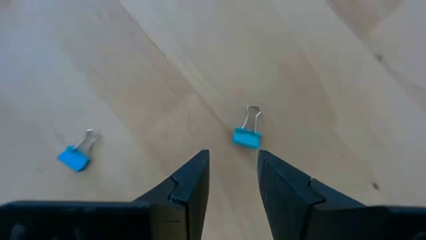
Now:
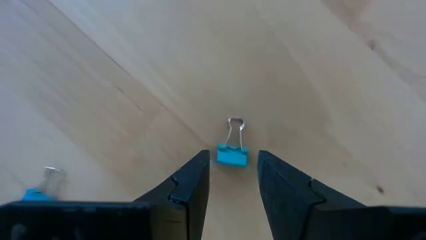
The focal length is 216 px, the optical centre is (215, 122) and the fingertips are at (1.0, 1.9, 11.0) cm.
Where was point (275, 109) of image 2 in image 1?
[288, 101]
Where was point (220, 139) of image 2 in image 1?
[238, 123]
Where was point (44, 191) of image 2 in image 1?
[80, 150]
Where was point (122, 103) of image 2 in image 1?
[159, 84]
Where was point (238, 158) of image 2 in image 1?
[252, 140]
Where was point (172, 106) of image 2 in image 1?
[201, 91]
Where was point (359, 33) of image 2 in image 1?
[368, 45]
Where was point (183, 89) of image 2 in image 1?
[211, 78]
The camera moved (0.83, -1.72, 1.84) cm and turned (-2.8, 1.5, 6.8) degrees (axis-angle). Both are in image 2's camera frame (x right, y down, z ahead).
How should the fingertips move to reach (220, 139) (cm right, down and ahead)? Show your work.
Same point in image 1: (238, 123)
Lens distortion: small
With the camera's turn undone = (238, 123) rotated by (2.8, -1.5, -6.8) degrees = (232, 110)
Parallax in y = 110 - 139 = -29 px
Pixels from centre = 110 - 122 = -12 px
Depth = (focal length * move down - pixels from centre * move ahead) / parallax = (216 * (-1.72) - (-12) * 1.84) / (-29) = (-371.52 - (-22.08)) / (-29) = -349.44 / (-29) = 12.0 cm
Right of the camera = (x - centre x) * depth / focal length = (220 - 215) * 12.0 / 216 = 0.3 cm
Down from the camera = (y - centre y) * depth / focal length = (139 - 122) * 12.0 / 216 = 0.9 cm
Offset = (right, down, depth) - fingertips = (0.3, 0.9, 12.0) - (1.0, 1.9, 11.0) = (-0.7, -1.0, 1.0) cm
Between the fingers? maybe
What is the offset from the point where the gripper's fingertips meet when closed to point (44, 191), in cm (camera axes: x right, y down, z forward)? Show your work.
Same point in image 1: (80, 150)
Lens distortion: small
With the camera's turn undone = (80, 150) rotated by (2.8, -1.5, -6.8) degrees = (77, 156)
Parallax in y = 156 - 191 = -35 px
Pixels from centre = 156 - 122 = 34 px
Depth = (focal length * move down - pixels from centre * move ahead) / parallax = (216 * (-1.72) - 34 * 1.84) / (-35) = (-371.52 - 62.56) / (-35) = -434.08 / (-35) = 12.4 cm
Right of the camera = (x - centre x) * depth / focal length = (44 - 215) * 12.4 / 216 = -9.8 cm
Down from the camera = (y - centre y) * depth / focal length = (191 - 122) * 12.4 / 216 = 4.0 cm
Offset = (right, down, depth) - fingertips = (-9.8, 4.0, 12.4) - (1.0, 1.9, 11.0) = (-10.8, 2.1, 1.4) cm
Between the fingers? no
